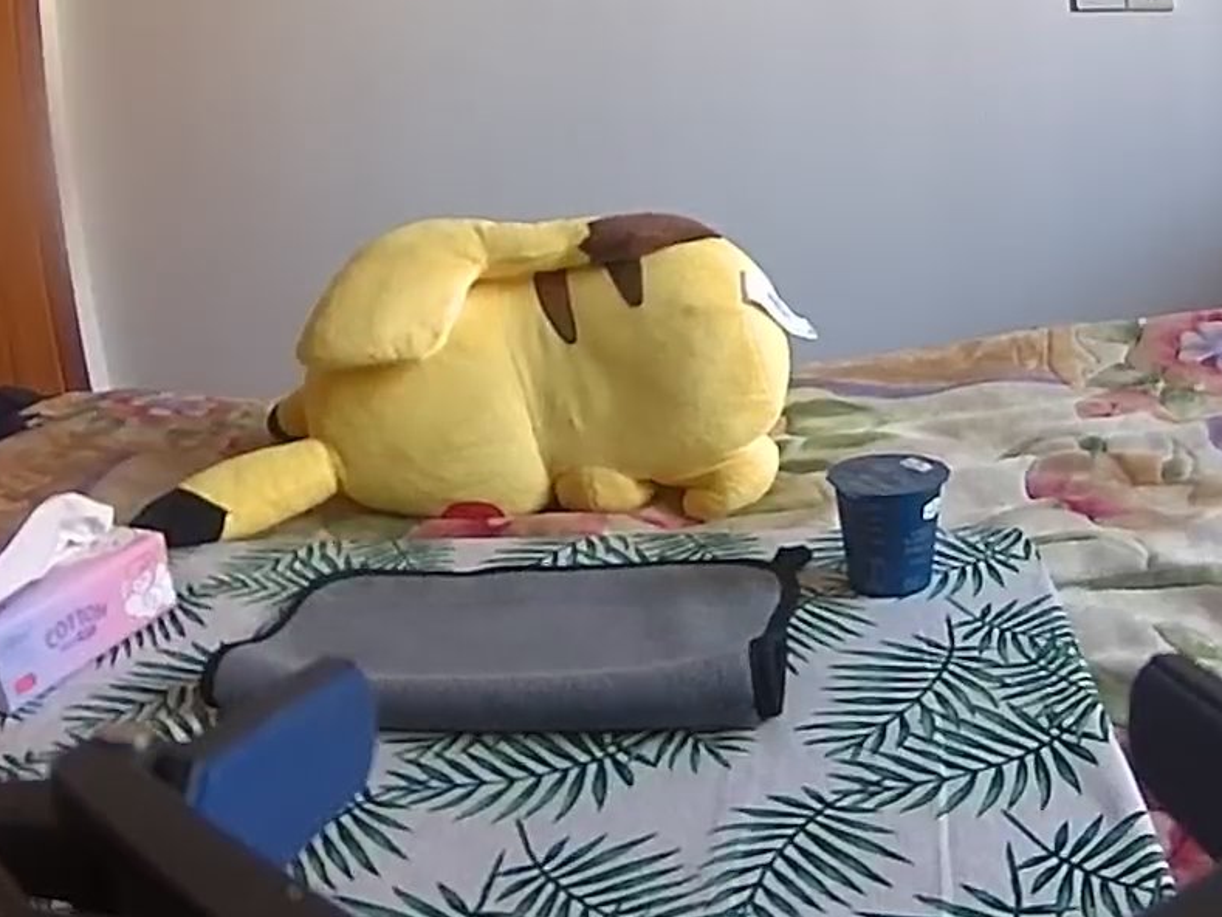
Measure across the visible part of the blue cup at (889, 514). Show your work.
Real size ~ 7.9 cm
Endpoints: (889, 454), (889, 597)
Size in pixels = 597 - 454 = 143 px
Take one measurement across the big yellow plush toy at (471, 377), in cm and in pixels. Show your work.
Real size ~ 21.6 cm
Endpoints: (464, 218), (478, 501)
Size in pixels = sqrt((478 - 464)**2 + (501 - 218)**2) = 283 px
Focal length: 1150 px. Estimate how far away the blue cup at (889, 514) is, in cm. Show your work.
Distance from the camera = focal length * real size / size in pixels = 1150 * 7.9 / 143 = 63.5 cm
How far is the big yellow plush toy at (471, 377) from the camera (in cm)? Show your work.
Distance from the camera = focal length * real size / size in pixels = 1150 * 21.6 / 283 = 87.8 cm
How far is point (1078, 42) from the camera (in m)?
1.69
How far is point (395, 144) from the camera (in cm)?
182.5
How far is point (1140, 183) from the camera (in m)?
1.74
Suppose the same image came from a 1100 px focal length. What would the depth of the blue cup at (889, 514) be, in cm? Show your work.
Distance from the camera = focal length * real size / size in pixels = 1100 * 7.9 / 143 = 60.8 cm
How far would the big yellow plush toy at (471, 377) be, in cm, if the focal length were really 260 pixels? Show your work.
Distance from the camera = focal length * real size / size in pixels = 260 * 21.6 / 283 = 19.8 cm
